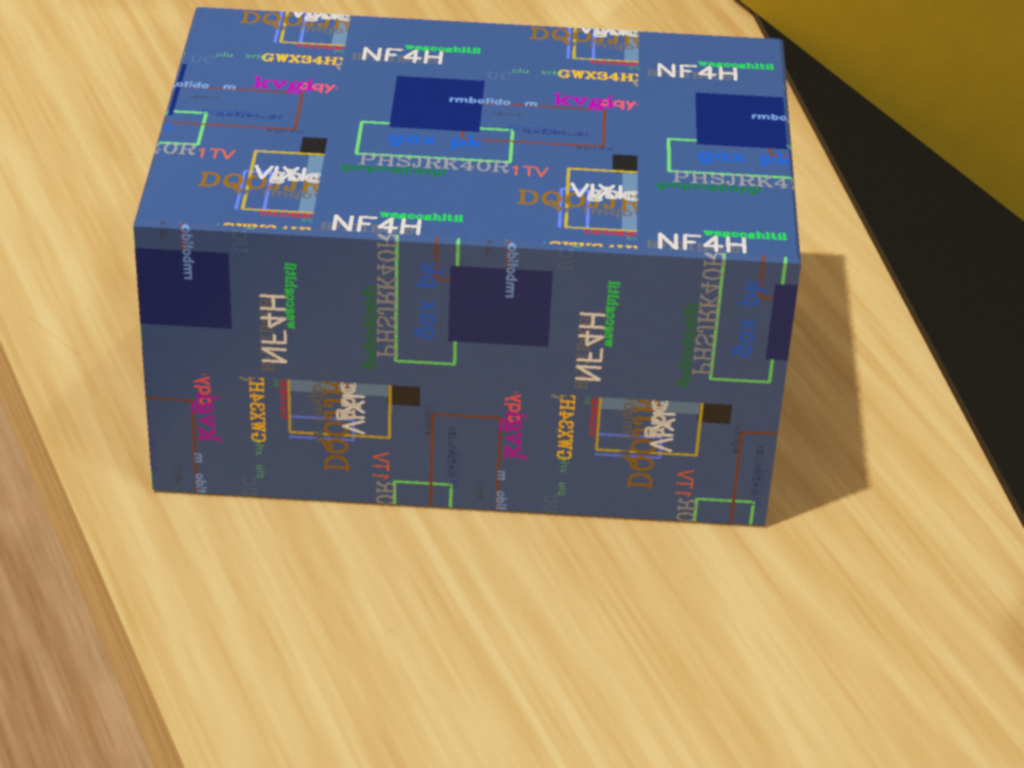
Prompt: i need the depth for the spot at pixel (x=317, y=103)
Measure in cm. No need to be exact.
Response: 48 centimeters

Prompt: Need the farther of the spot at pixel (x=890, y=53) and the spot at pixel (x=160, y=623) from the camera.
Response: The spot at pixel (x=890, y=53)

Prompt: What's the length of the vector from the spot at pixel (x=195, y=327) to the box at (x=469, y=266), in cm? No need to be exact.
Response: 5 centimeters

Prompt: Estimate the distance between the camera and the box at (x=469, y=266). Measure in cm. No need to be exact.
Response: 44 centimeters

